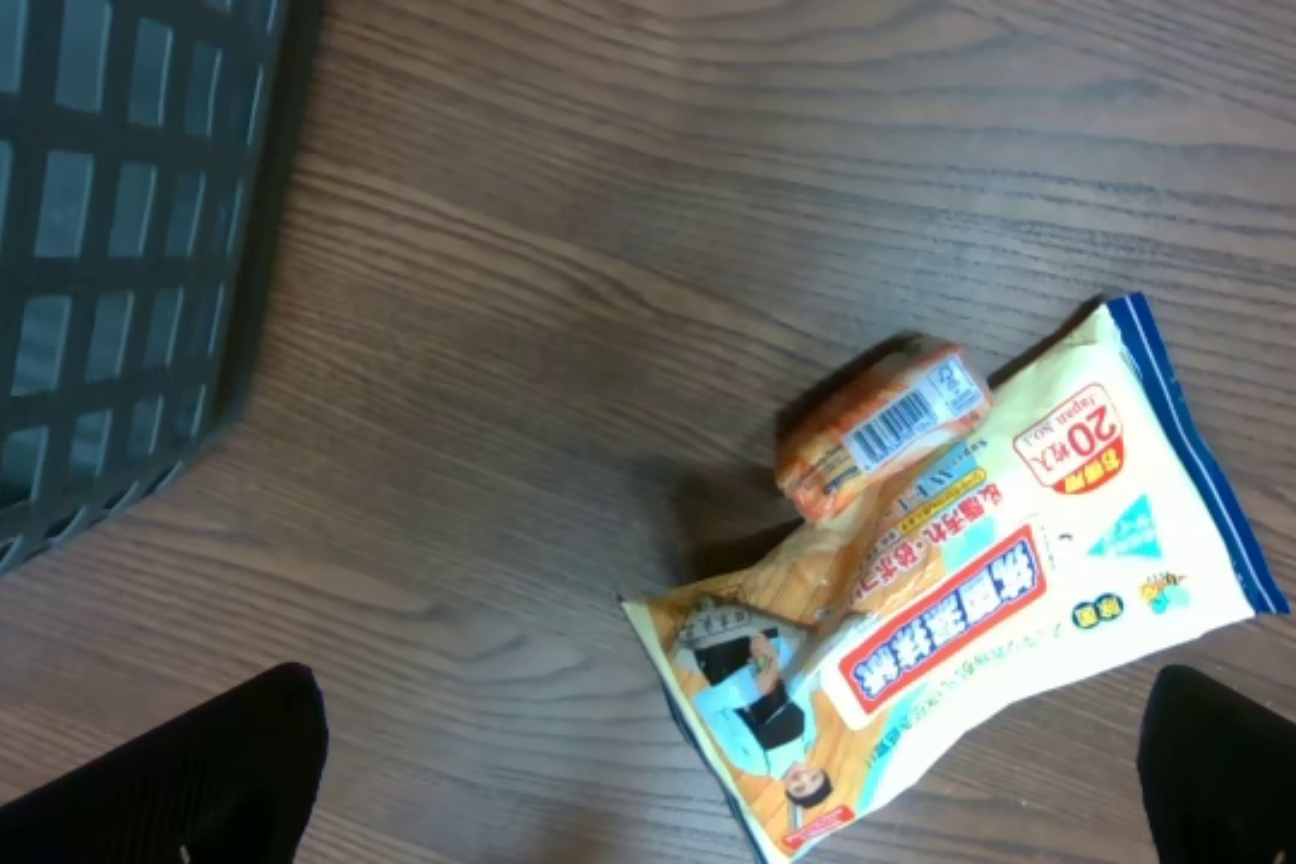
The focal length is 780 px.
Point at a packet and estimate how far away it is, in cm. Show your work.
Position in the image: (1021, 548)
Endpoints: (668, 694), (1193, 430)
Span in pixels = sqrt((1193 - 668)^2 + (694 - 430)^2) = 588 px
Physical span ≈ 21.5 cm
Distance from the camera = focal length * physical span / span in pixels = 780 * 21.5 / 588 = 28.5 cm
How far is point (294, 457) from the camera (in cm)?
32.6
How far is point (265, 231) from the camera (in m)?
0.301
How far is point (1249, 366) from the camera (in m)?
0.293
